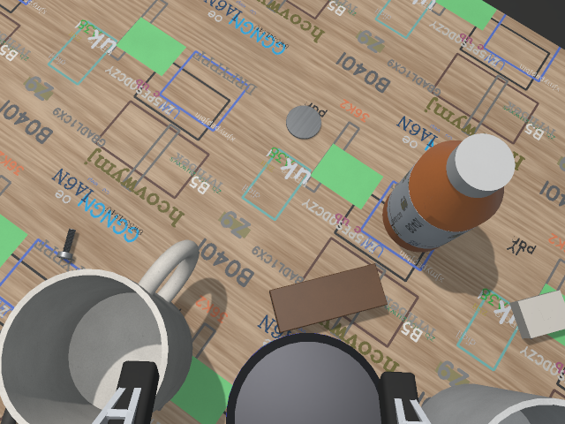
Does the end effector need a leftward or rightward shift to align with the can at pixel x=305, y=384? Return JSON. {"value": "right"}
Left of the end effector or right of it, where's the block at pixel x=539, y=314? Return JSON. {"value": "right"}
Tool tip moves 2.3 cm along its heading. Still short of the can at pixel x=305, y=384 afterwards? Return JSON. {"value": true}
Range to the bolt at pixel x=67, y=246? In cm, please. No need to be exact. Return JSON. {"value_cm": 35}
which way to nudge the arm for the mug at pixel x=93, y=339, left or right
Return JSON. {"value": "left"}
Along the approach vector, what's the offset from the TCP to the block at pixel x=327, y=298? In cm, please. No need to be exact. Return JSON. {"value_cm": 14}
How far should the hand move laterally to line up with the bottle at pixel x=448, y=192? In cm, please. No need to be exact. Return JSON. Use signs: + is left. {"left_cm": -9}
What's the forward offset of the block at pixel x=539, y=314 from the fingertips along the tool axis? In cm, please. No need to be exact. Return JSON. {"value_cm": 14}
